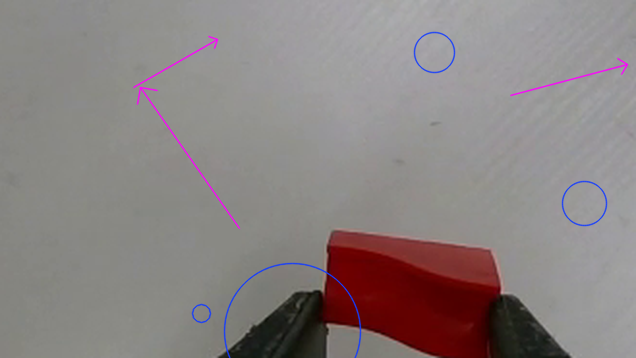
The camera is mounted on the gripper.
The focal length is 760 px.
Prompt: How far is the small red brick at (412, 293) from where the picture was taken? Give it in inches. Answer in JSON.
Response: {"result_in": 5.4}

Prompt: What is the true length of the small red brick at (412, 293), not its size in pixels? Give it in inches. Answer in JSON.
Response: {"result_in": 1.2}

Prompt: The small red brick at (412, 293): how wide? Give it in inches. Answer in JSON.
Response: {"result_in": 0.7}

